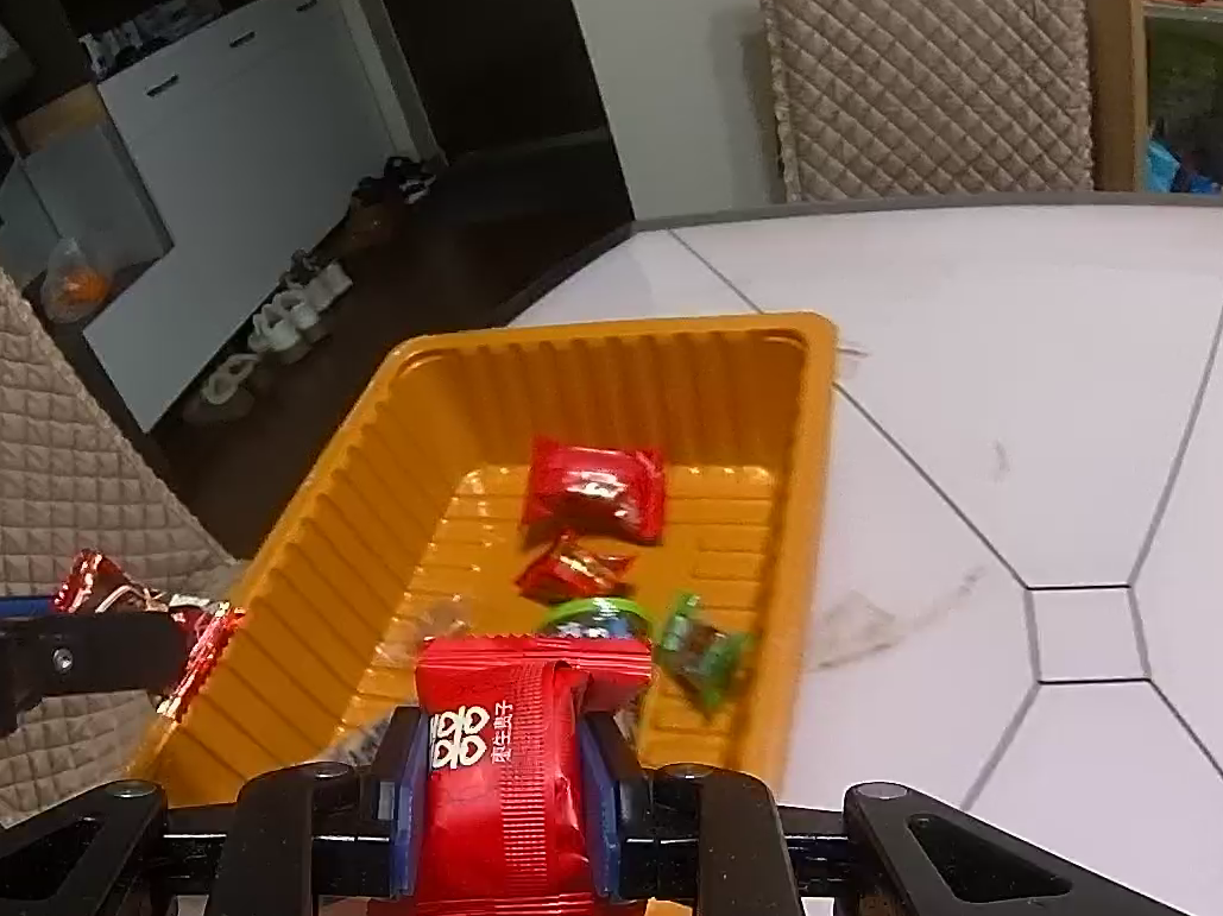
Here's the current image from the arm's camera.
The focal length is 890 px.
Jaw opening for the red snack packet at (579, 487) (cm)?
About 3.5 cm

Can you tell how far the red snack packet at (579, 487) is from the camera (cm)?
About 38.4 cm

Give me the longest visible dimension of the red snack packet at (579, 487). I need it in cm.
About 6.1 cm

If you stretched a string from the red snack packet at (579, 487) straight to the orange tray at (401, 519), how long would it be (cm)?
About 8.7 cm

